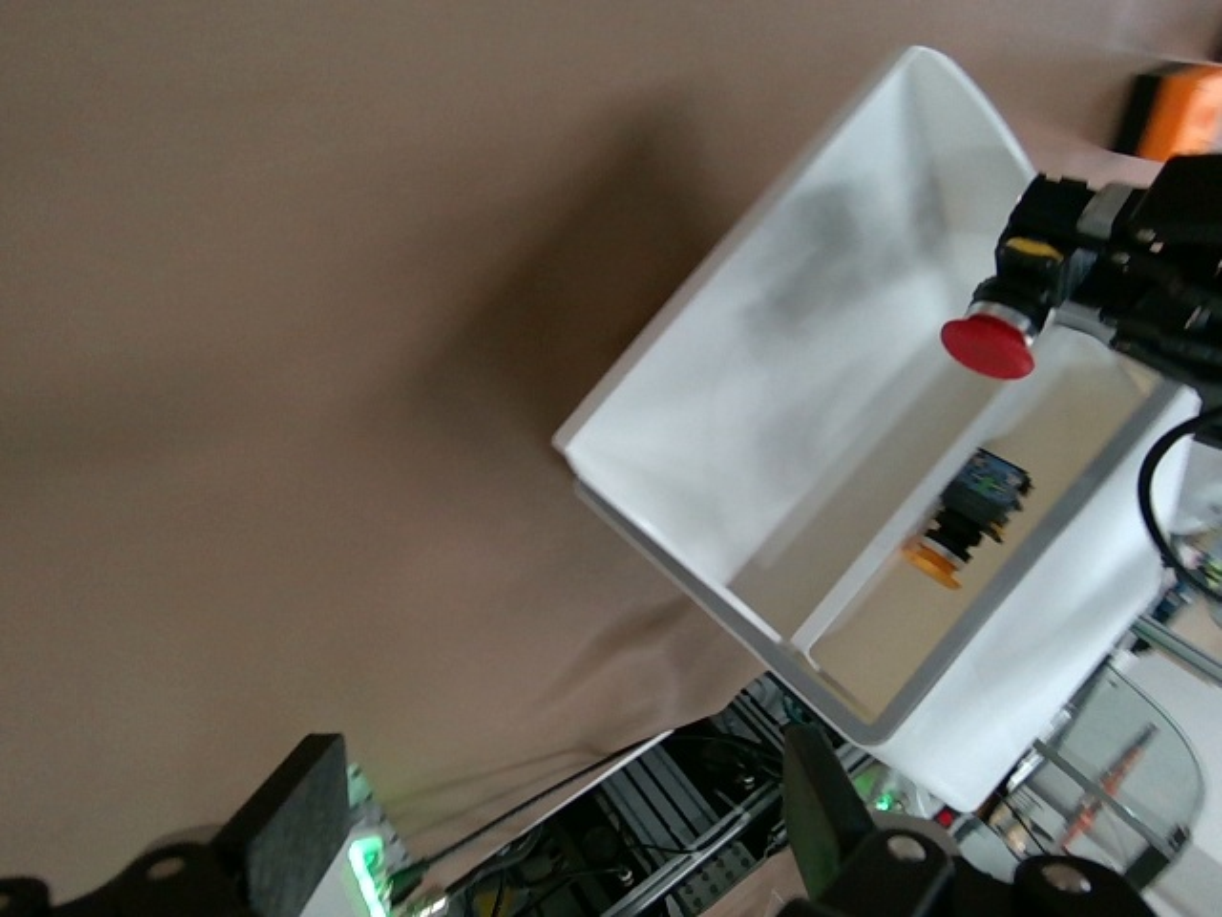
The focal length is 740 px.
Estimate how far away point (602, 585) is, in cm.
66.0
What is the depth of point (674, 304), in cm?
35.9
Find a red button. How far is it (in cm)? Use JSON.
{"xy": [982, 342], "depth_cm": 34.6}
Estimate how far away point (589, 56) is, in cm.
40.9
